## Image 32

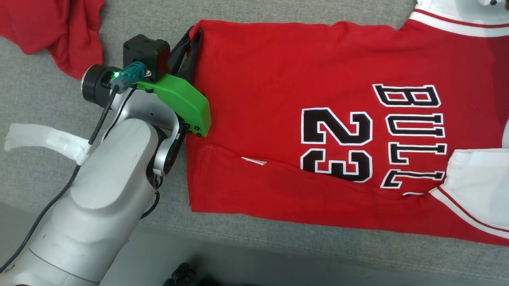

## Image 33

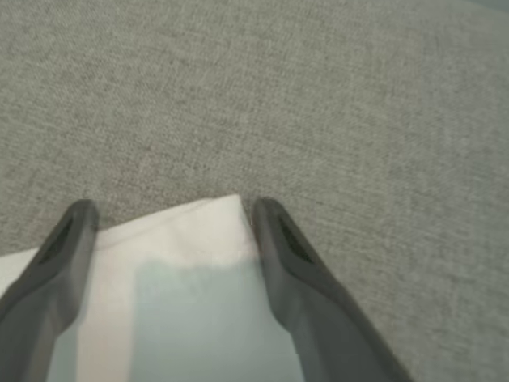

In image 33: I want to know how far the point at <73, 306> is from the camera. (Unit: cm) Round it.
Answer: 8 centimetres.
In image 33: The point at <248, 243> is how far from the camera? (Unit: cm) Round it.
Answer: 10 centimetres.
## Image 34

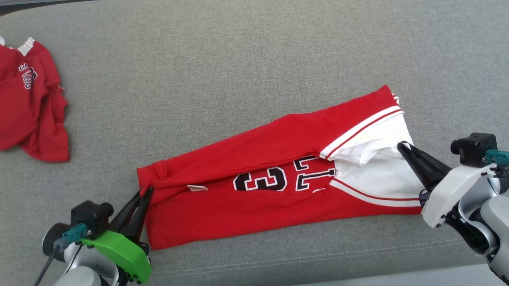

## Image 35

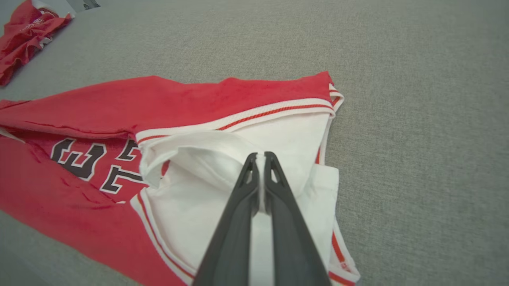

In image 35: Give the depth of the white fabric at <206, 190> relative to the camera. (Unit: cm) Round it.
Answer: 14 centimetres.
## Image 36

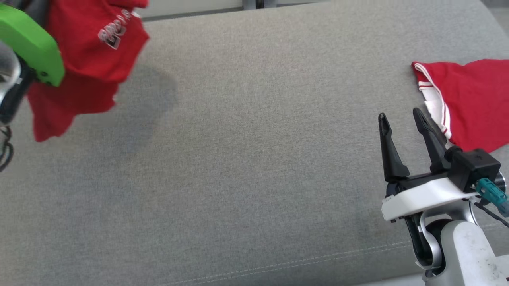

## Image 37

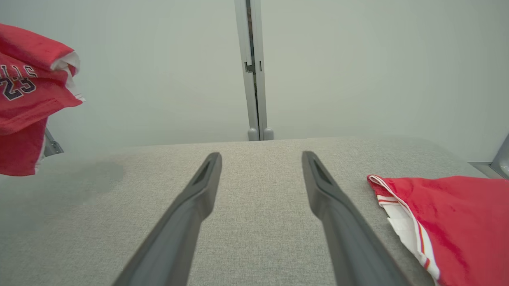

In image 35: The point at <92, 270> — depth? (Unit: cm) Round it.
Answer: 16 centimetres.
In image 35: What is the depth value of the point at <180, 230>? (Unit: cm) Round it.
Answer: 13 centimetres.
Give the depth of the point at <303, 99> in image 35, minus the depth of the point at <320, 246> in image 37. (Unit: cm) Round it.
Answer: -9 centimetres.
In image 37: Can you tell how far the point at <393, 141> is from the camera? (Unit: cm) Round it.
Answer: 46 centimetres.
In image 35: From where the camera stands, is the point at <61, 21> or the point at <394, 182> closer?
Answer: The point at <394, 182>.
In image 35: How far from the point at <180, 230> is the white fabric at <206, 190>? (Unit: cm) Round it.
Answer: 3 centimetres.
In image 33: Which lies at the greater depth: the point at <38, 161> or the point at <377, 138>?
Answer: The point at <377, 138>.
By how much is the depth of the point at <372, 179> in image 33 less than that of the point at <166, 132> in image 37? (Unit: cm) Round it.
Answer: 77 centimetres.
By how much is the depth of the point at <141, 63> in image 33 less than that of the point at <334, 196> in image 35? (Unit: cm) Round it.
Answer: 3 centimetres.
